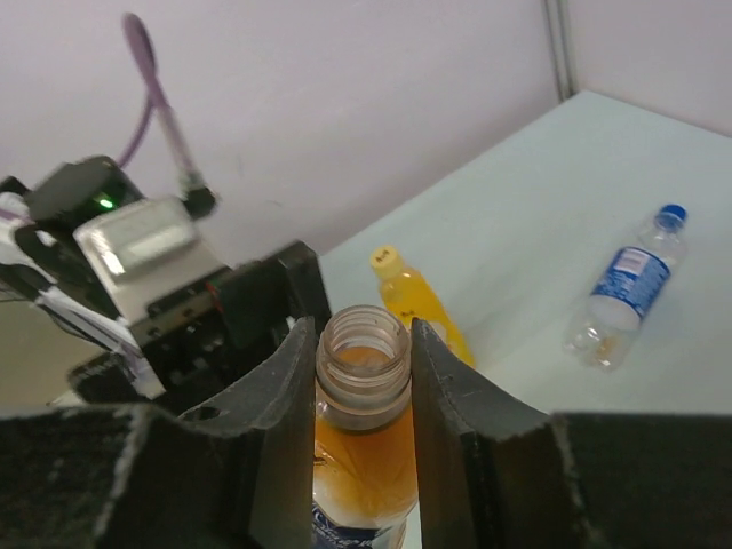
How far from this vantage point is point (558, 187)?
71.3 cm

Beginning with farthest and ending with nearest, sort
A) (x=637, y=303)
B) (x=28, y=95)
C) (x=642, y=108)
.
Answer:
(x=642, y=108) > (x=28, y=95) > (x=637, y=303)

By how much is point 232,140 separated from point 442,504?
763 mm

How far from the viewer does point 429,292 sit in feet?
1.54

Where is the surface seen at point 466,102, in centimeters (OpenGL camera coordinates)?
(18.2, 33.5, -85.4)

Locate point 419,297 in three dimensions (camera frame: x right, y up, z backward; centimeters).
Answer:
(4.9, -2.1, -46.1)

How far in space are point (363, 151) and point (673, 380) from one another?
60.8 centimetres

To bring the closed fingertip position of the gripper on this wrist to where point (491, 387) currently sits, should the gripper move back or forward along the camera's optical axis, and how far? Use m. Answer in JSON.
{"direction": "back", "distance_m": 0.061}

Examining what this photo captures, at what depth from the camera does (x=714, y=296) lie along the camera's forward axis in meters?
0.49

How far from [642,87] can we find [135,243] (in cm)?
82.2

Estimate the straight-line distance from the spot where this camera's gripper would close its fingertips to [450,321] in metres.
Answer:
0.36

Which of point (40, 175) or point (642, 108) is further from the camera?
point (642, 108)

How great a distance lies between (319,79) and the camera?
739 mm

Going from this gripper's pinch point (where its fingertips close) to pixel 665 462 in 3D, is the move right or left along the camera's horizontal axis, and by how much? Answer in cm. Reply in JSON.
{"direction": "right", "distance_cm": 2.2}

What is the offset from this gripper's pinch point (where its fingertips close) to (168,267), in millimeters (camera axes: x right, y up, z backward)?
(-106, 22, -87)

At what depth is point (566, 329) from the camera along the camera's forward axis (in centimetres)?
54.5

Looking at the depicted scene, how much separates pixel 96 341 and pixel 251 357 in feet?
2.29

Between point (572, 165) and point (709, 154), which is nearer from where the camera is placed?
point (709, 154)

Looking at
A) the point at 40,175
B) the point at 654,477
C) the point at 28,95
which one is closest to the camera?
the point at 654,477

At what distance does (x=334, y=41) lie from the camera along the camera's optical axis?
0.71m

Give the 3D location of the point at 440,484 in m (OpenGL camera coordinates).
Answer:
(0.012, -0.035, -0.075)

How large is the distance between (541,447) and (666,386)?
51.5cm

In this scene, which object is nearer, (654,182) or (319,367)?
(319,367)

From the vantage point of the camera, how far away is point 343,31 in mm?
711

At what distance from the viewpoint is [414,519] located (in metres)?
0.48

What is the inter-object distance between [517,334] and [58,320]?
77.0 cm

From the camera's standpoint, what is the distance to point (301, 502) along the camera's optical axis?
0.09 metres
